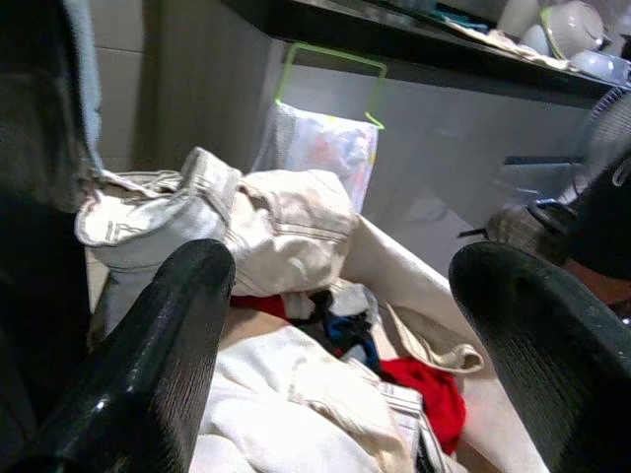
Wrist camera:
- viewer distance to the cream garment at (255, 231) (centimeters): 30.0
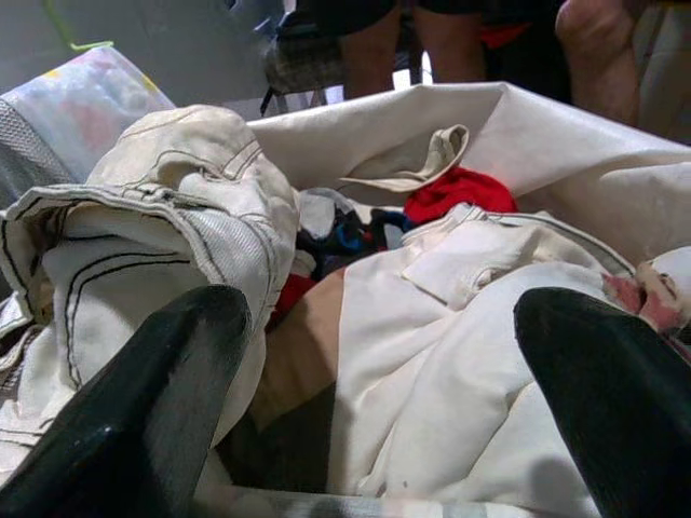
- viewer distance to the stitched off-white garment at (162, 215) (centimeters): 12.5
